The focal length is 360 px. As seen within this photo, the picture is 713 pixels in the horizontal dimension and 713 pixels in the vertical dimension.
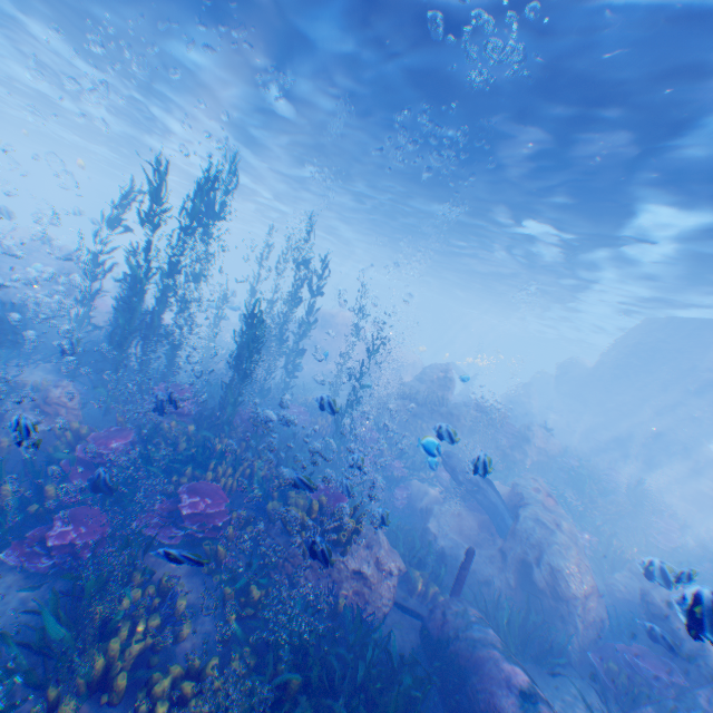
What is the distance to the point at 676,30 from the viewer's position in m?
6.79

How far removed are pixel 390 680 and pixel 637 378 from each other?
29661mm

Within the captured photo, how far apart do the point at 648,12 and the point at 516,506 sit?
42.7ft

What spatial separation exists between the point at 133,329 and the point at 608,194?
54.1 feet

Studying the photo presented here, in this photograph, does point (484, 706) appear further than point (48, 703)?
Yes

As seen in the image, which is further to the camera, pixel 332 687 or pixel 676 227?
pixel 676 227

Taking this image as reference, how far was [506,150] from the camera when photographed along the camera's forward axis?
40.8ft

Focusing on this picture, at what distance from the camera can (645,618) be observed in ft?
28.7

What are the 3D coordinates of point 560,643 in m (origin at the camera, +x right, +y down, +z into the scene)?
(4.69, 6.58, 8.17)

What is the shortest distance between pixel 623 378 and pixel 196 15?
3292 centimetres

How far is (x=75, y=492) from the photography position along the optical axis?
23.2ft

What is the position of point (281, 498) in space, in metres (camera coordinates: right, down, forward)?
(-1.87, 3.52, 8.84)

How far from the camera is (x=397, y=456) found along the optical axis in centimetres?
1589

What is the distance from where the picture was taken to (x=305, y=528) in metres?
6.98

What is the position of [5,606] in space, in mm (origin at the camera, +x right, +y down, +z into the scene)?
(-5107, 3634, 5180)

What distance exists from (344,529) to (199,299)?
909 cm

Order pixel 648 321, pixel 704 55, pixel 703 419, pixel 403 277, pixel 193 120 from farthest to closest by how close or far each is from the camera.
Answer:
1. pixel 403 277
2. pixel 648 321
3. pixel 703 419
4. pixel 193 120
5. pixel 704 55

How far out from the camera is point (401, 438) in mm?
16703

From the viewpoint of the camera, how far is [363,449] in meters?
14.1

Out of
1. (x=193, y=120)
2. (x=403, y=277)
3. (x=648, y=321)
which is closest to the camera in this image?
(x=193, y=120)

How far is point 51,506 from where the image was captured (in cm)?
678

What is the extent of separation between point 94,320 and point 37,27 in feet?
41.2

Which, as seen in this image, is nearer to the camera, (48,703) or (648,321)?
(48,703)
